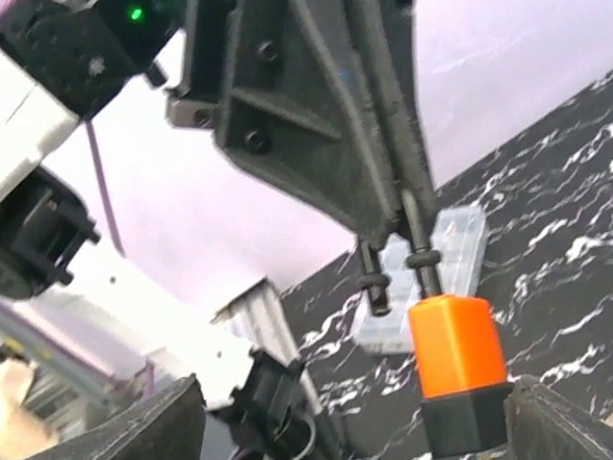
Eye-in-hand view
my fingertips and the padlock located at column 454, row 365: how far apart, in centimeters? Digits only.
3.2
